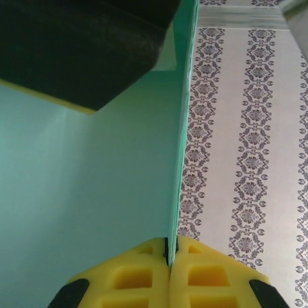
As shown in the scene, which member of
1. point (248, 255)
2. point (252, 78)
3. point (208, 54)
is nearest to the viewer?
point (248, 255)

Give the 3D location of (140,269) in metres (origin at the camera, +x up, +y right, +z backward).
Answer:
(-0.032, -0.004, -0.070)

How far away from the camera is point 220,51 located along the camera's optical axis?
0.663 m

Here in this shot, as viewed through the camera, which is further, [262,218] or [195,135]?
[195,135]

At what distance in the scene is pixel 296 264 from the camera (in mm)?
483

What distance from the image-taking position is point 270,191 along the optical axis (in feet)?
1.754

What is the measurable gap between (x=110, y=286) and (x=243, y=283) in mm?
33

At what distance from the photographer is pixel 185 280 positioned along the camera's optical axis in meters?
0.064

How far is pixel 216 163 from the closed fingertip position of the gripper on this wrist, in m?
0.502

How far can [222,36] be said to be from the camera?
67.6 centimetres

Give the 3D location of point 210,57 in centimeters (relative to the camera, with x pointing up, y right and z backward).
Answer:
(25.4, 15.1, -66.2)

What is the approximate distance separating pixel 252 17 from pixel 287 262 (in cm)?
60.1

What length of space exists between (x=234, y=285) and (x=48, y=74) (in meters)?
0.075

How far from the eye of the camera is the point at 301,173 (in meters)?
0.534

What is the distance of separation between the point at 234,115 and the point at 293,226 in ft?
0.924

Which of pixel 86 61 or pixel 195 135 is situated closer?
pixel 86 61

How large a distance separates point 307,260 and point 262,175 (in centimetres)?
19.1

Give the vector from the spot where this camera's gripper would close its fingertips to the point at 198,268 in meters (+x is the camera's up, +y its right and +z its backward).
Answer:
(0.004, 0.007, 0.023)

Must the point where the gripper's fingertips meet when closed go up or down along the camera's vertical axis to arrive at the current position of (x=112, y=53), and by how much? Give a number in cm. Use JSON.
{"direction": "up", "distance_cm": 6.0}

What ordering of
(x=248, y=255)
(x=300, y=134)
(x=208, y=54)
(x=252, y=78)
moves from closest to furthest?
1. (x=248, y=255)
2. (x=300, y=134)
3. (x=252, y=78)
4. (x=208, y=54)

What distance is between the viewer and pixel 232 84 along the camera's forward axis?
24.72 inches

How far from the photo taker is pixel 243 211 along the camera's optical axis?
1.746 feet

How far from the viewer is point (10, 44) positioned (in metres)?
0.066

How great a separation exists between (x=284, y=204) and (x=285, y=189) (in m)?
0.032

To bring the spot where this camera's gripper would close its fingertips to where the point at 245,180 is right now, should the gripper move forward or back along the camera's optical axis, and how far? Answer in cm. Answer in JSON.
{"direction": "forward", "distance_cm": 45.9}

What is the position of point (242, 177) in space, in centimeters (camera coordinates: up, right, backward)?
(-5.3, 19.9, -55.5)
